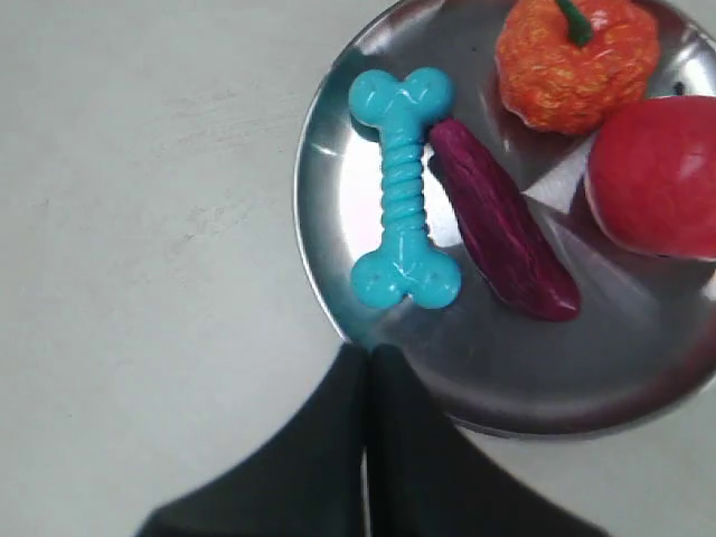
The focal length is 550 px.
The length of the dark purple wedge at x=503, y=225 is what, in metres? 0.119 metres
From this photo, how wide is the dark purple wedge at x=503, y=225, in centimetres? 3.7 centimetres
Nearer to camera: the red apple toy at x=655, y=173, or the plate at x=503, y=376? The red apple toy
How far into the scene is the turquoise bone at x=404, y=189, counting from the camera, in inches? 11.7 inches
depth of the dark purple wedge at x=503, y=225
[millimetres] 281 millimetres
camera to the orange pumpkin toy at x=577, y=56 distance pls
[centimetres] 27.4 centimetres
